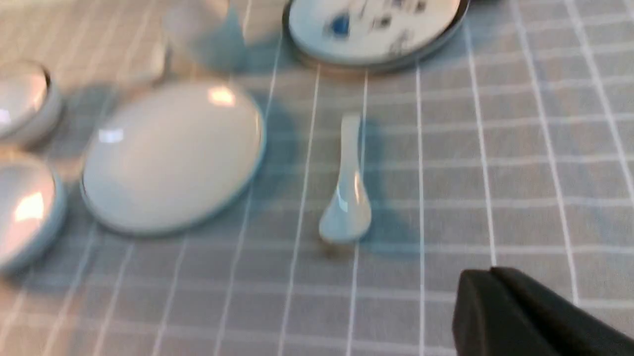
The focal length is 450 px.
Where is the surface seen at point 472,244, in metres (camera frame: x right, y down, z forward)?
(0.107, 0.043, 0.330)

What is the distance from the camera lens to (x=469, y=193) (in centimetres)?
35.1

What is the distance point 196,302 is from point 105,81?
1.064 ft

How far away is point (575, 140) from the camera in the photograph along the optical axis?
357 mm

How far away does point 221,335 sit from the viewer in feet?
1.094

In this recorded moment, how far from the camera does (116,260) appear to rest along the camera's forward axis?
0.386 meters

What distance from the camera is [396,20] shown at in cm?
47.7

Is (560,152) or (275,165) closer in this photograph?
(560,152)

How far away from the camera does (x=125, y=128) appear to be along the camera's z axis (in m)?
0.453

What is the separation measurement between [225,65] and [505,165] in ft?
1.011

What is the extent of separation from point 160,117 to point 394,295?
294 mm

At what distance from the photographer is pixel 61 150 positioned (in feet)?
1.573

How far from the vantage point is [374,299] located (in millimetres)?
324

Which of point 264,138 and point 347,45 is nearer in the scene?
point 264,138

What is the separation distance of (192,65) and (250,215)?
0.229 meters

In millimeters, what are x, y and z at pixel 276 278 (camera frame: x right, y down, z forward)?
(-38, 72, 347)

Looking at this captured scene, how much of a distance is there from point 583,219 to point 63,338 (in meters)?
0.405

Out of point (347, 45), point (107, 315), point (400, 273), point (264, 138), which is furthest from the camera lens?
point (347, 45)

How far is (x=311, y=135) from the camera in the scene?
41.7cm

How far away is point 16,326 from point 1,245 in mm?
82

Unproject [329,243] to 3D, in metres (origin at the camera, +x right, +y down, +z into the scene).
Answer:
(0.003, 0.045, 0.354)

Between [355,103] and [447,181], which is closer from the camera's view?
[447,181]

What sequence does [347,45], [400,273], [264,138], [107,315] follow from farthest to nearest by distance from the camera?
1. [347,45]
2. [264,138]
3. [107,315]
4. [400,273]
